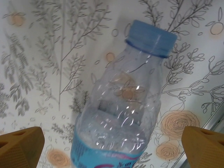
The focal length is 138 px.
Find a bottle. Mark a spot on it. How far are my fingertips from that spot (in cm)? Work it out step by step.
Where the fingertips would meet: pixel (113, 133), depth ≈ 9.4 cm
Bottle: pixel (119, 105), depth ≈ 12.4 cm
Ahead = object depth − fingertip depth = 12.4 − 9.4 = 3.0 cm
Right of the fingertips ≈ 0.6 cm
Down from the fingertips ≈ -1.5 cm
Distance = √(ahead² + right² + down²) = √(3.0² + 0.6² + (-1.5)²) = 3.4 cm
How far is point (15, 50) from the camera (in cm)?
14.8
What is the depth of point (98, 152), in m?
0.11
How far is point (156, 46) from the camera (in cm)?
8.2
